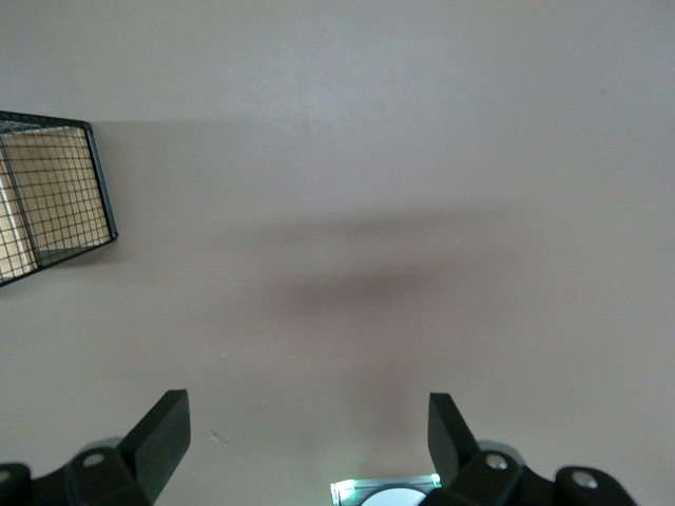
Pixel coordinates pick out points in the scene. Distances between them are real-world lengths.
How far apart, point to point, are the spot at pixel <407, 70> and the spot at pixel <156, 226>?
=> 15 inches
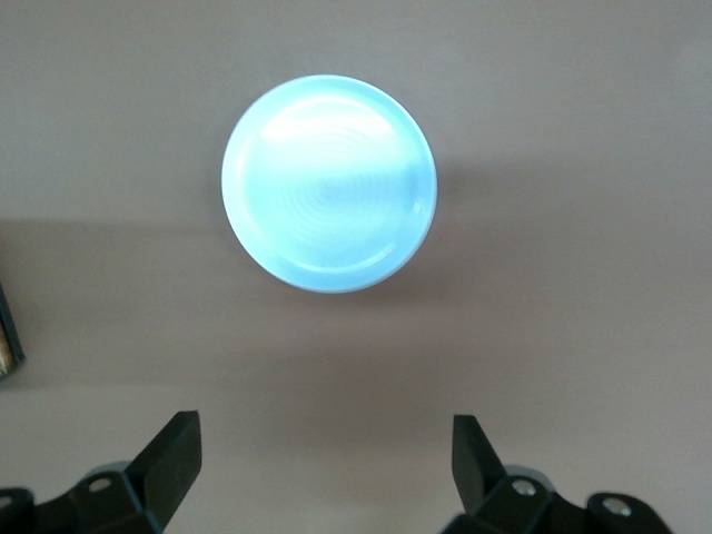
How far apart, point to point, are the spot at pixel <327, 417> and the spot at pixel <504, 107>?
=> 14 inches
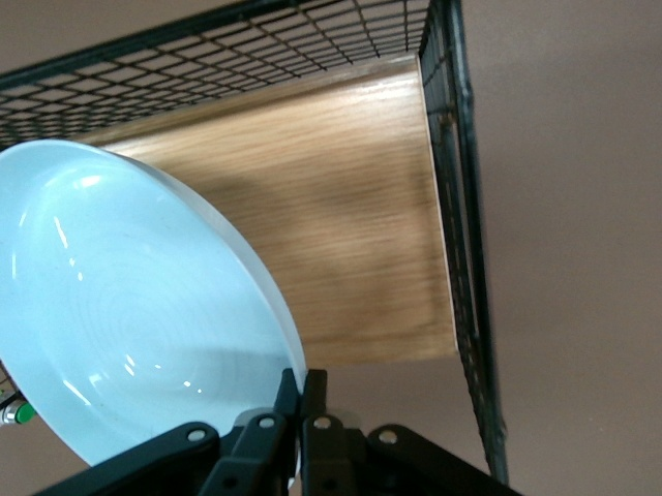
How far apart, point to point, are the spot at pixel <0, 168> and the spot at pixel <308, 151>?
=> 5 inches
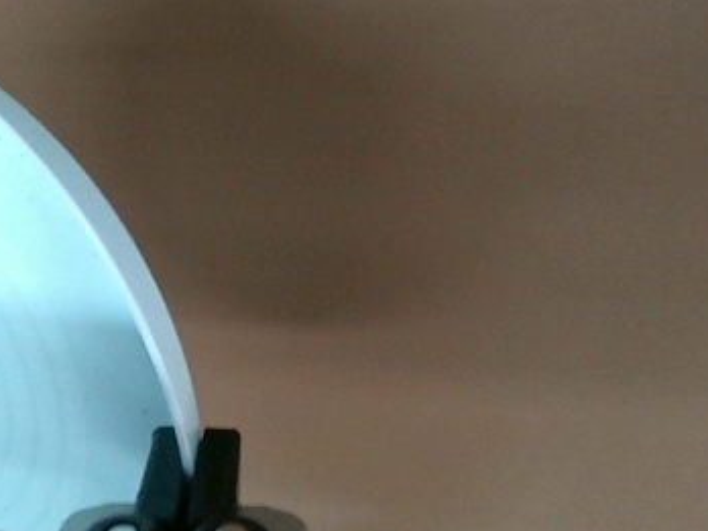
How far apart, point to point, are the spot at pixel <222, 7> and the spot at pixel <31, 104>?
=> 5 inches
